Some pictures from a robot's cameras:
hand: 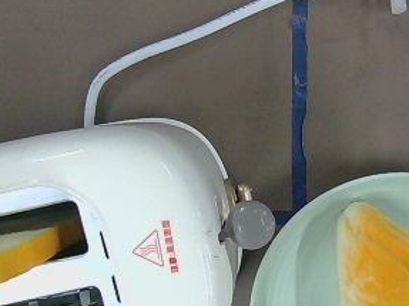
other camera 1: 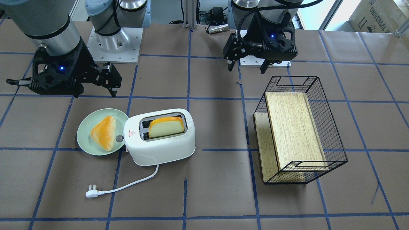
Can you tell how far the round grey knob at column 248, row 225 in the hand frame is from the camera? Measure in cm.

It's about 31.8 centimetres away.

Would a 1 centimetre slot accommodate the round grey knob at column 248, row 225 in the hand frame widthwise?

Nope.

